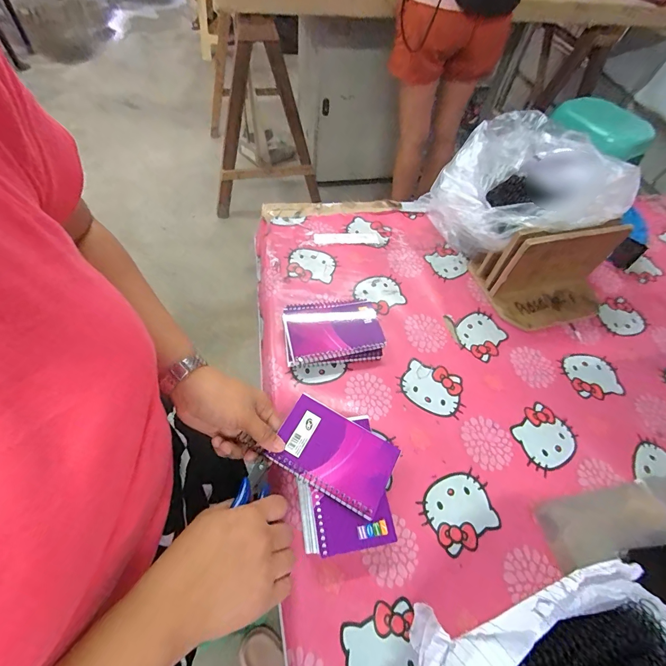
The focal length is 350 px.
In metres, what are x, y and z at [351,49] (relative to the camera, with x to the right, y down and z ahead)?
(0.068, -1.056, 1.320)

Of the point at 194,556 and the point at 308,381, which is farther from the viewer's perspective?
the point at 308,381

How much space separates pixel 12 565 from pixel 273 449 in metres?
0.236

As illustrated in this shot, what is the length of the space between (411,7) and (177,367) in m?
1.305

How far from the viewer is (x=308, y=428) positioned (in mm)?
406

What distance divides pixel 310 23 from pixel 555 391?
1.606 m

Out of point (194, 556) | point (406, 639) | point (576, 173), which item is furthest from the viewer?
point (576, 173)

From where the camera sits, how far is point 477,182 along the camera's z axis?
0.568m

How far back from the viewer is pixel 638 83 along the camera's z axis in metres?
1.547

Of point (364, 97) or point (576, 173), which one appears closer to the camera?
point (576, 173)

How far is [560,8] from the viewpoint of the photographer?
1214 millimetres

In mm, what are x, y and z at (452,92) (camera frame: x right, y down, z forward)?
(423, -851, 1256)

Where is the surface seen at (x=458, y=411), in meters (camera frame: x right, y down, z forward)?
(0.168, 0.105, 0.474)

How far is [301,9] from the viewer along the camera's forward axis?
3.781 feet

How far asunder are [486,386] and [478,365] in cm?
3.6

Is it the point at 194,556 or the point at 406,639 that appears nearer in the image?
the point at 194,556

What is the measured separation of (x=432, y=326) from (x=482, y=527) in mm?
272

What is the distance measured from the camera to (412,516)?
398 mm

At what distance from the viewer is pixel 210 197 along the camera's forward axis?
175.3 centimetres

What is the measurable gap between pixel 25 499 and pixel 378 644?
32.9 centimetres

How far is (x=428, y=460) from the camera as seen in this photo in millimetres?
430

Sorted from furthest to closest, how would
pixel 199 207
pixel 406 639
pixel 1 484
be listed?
pixel 199 207 > pixel 406 639 > pixel 1 484

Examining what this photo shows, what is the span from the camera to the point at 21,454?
176 mm
